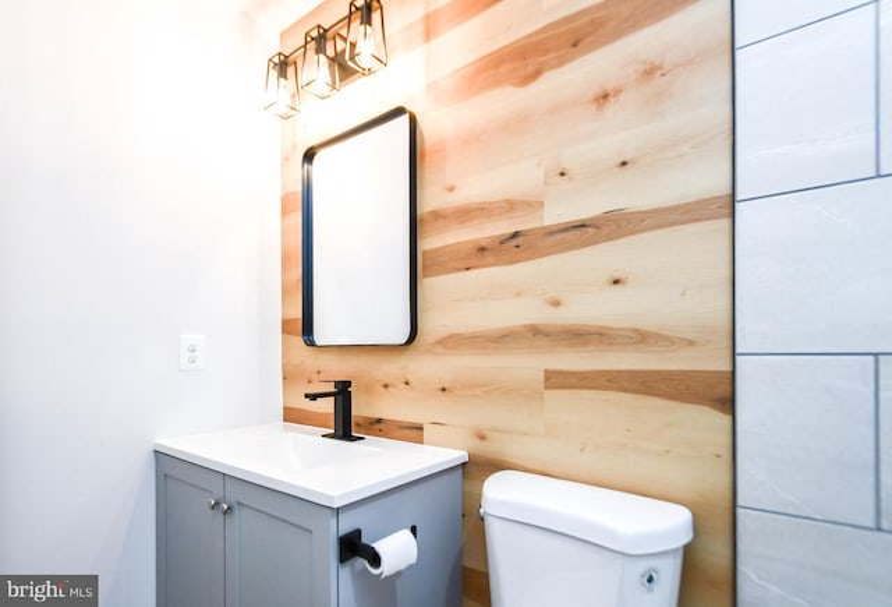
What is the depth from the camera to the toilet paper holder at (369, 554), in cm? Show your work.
Edges: (338, 543), (416, 538)
Actual size parallel to the image plane: about 15.3 cm
Size in the image = sqrt((416 - 338)^2 + (543 - 538)^2) = 78 px
Focal length: about 480 px
Distance from the camera = focal length * actual size / size in the image = 480 * 15.3 / 78 = 94.2 cm
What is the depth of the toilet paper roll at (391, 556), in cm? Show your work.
Edges: (366, 567), (417, 542)
Actual size parallel to the image plane: about 11.1 cm
Size in the image = sqrt((417 - 366)^2 + (567 - 542)^2) = 57 px
Distance from the camera = focal length * actual size / size in the image = 480 * 11.1 / 57 = 93.5 cm
